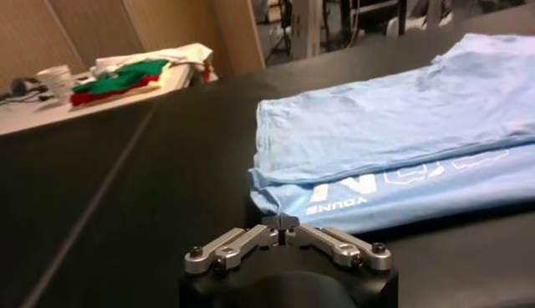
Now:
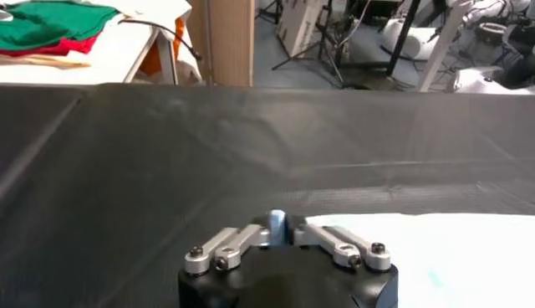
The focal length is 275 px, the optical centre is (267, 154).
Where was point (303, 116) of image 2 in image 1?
[283, 74]
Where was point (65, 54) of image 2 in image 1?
[147, 84]
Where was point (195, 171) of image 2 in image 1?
[224, 107]
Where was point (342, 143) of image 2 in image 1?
[305, 79]
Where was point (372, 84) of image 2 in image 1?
hidden
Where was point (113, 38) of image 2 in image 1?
[168, 74]
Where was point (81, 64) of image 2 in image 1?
[156, 87]
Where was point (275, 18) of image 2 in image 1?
[287, 51]
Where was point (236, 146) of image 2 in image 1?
[245, 94]
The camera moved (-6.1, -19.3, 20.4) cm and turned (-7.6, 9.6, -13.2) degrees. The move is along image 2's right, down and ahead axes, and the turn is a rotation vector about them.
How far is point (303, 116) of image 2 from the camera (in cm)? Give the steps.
Same point in image 1: (283, 74)
Lens distortion: small
Corrected for the turn = (283, 74) rotated by (7.6, -9.6, 13.2) degrees = (260, 34)
Disparity in y = 34 - 116 = -82 px
Pixels from centre = 34 - 154 = -120 px
Depth = (focal length * move down - pixels from centre * move ahead) / disparity = (275 * (-19.3) - (-120) * 20.4) / (-82) = (-5307.5 - (-2448)) / (-82) = -2859.5 / (-82) = 34.9 cm
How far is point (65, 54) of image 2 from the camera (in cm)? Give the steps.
Same point in image 1: (147, 84)
Lens distortion: small
Corrected for the turn = (147, 84) rotated by (7.6, -9.6, 13.2) degrees = (107, -1)
Disparity in y = -1 - 54 = -55 px
Pixels from centre = -1 - 154 = -155 px
Depth = (focal length * move down - pixels from centre * move ahead) / disparity = (275 * (-19.3) - (-155) * 20.4) / (-55) = (-5307.5 - (-3162)) / (-55) = -2145.5 / (-55) = 39.0 cm
